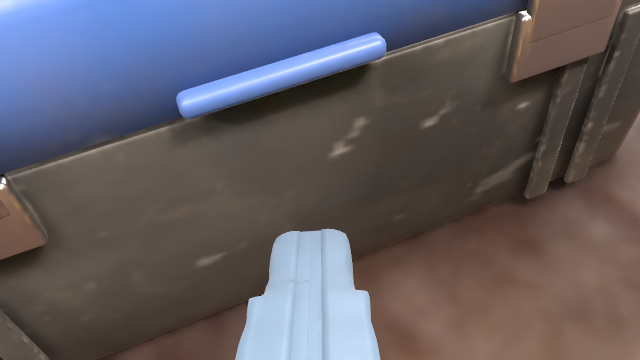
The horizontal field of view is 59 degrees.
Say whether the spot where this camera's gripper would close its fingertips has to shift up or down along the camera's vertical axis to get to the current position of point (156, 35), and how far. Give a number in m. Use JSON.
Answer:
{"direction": "up", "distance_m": 0.063}

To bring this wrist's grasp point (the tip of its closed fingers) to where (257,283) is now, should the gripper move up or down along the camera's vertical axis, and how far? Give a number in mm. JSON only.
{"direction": "down", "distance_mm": 26}

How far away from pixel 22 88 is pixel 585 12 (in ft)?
0.628

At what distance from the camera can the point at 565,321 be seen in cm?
25.4

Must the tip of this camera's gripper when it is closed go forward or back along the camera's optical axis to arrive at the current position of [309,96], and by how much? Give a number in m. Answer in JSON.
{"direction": "forward", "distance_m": 0.025}

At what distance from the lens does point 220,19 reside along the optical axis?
0.529 ft

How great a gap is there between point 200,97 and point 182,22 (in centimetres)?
2.3

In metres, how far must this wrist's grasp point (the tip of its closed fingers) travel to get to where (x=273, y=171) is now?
0.054

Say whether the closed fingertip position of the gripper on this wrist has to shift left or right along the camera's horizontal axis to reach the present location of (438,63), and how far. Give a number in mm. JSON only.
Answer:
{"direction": "right", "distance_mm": 46}

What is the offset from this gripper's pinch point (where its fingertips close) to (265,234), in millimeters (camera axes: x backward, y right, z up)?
(-72, -21, -1)

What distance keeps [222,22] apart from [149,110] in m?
0.035

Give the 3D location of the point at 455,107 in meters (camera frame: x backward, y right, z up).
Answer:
(-0.228, 0.055, 0.029)

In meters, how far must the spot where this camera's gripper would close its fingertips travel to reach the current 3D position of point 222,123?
0.054

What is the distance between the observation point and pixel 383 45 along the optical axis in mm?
182

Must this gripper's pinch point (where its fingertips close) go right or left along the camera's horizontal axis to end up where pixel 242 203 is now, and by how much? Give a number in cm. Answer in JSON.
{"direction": "left", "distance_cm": 2.8}

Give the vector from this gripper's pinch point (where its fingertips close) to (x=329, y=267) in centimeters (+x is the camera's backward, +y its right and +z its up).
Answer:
(2.7, 0.5, 0.1)

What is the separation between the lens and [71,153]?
0.174m

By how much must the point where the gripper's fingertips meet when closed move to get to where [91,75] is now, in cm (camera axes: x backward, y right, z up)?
(1.0, -6.2, 5.2)

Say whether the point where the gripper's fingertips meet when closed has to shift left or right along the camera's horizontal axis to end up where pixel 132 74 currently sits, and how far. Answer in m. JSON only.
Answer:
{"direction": "left", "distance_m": 0.052}

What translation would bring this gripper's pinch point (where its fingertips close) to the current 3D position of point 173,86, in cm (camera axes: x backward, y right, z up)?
(-0.2, -4.2, 5.1)
